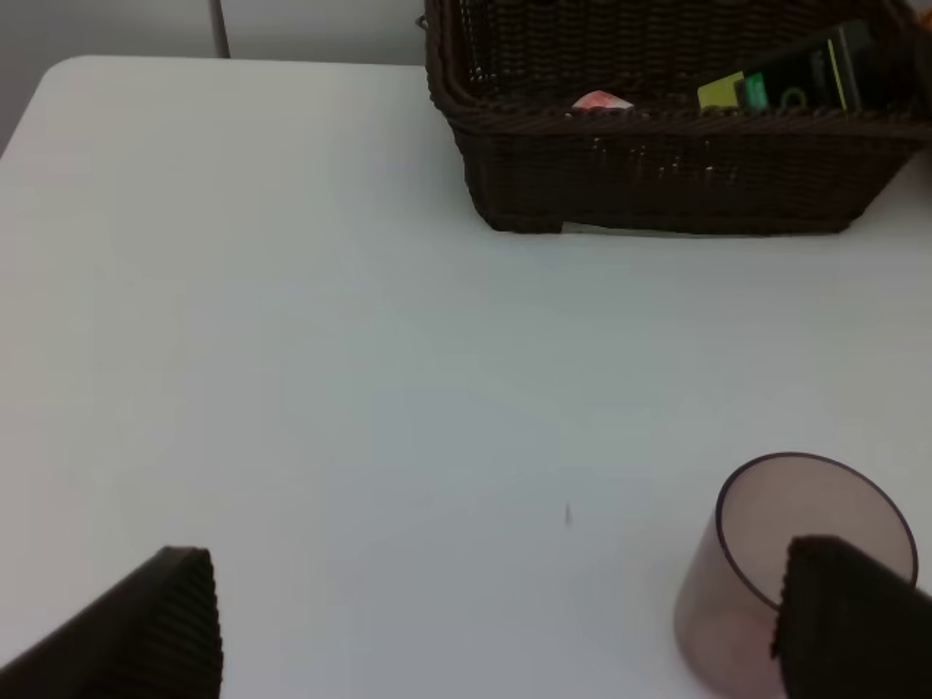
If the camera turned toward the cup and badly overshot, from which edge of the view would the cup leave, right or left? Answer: Left
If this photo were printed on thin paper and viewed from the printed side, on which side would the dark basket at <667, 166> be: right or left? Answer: Right
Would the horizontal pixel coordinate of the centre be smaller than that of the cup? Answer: Yes
